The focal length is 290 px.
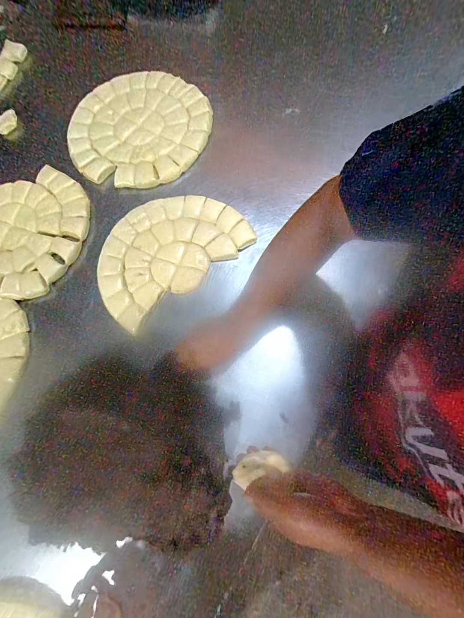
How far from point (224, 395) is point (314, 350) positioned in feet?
0.625

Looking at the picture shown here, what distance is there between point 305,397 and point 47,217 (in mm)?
649

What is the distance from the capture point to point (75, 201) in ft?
2.064

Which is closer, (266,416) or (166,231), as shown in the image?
(266,416)

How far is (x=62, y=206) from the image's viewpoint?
0.626 metres

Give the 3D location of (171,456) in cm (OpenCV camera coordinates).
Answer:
(-10.5, 25.5, 49.7)

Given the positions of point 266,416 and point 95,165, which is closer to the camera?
point 266,416

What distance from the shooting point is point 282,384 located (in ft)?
1.796

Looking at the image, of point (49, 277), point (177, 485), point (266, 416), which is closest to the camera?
point (177, 485)

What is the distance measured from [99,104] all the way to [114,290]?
1.562 ft

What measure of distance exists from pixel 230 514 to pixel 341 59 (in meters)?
0.719

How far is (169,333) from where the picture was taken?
0.569 meters

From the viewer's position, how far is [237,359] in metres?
0.556

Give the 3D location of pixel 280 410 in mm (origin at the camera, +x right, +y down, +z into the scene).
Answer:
(91, 191, 538)

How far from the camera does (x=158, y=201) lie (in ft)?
2.039

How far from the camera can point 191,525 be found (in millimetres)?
465

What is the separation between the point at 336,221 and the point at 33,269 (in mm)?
595

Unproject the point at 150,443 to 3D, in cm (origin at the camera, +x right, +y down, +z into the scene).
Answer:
(-14.1, 23.5, 50.2)

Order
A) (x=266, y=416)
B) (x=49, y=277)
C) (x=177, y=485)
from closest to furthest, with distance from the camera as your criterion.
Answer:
(x=177, y=485) → (x=266, y=416) → (x=49, y=277)

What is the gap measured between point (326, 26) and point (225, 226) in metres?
0.331

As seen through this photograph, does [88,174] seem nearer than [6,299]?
No

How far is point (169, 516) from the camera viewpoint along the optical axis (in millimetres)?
463

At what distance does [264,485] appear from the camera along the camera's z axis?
366 millimetres
